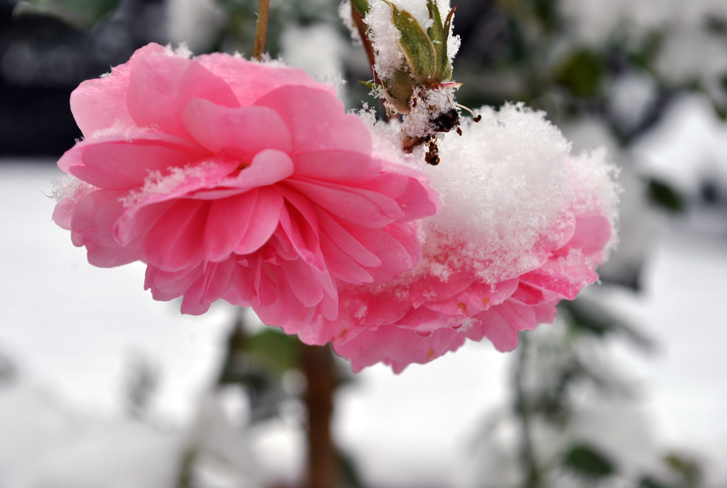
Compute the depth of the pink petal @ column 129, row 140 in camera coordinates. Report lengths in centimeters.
11.5

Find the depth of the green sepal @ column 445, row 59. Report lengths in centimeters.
12.7

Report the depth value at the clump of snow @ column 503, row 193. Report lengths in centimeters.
13.1

